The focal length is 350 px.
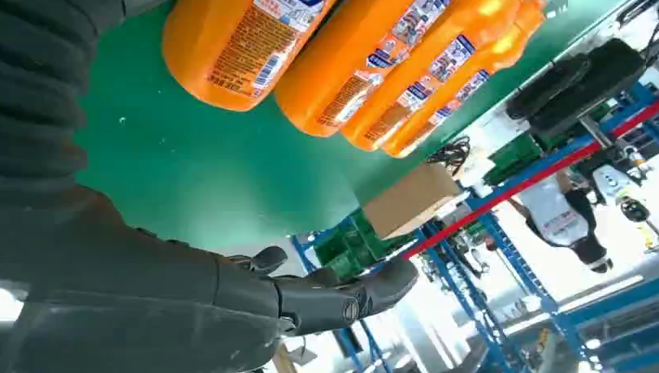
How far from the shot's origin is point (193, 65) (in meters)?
0.24

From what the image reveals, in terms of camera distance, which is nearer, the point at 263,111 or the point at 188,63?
the point at 188,63

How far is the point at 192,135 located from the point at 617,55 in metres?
1.00

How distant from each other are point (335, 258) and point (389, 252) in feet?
1.74

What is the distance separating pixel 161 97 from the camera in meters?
0.33

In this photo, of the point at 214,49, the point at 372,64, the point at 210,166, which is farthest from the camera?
the point at 210,166

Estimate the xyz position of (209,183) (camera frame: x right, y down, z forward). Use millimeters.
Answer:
(-173, -5, 505)

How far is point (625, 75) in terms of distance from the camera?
0.84 m

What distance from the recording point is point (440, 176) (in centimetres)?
96.9

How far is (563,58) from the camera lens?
2.649 feet

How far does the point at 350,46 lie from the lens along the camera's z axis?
30.8 cm

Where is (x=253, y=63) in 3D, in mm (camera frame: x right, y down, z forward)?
(-54, -87, 247)

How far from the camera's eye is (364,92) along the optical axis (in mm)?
352

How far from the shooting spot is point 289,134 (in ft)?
1.63

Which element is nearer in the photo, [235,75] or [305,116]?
[235,75]

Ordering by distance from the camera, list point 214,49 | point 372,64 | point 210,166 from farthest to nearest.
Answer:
point 210,166 > point 372,64 > point 214,49

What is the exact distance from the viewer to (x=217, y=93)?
25.5 cm

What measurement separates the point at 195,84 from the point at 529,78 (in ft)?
2.67

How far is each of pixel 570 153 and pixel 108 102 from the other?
290.2 cm

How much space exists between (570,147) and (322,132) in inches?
107.90

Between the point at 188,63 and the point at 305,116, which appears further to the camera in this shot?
the point at 305,116

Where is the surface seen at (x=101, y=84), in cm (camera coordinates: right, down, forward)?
(-18.7, -8.3, 28.5)
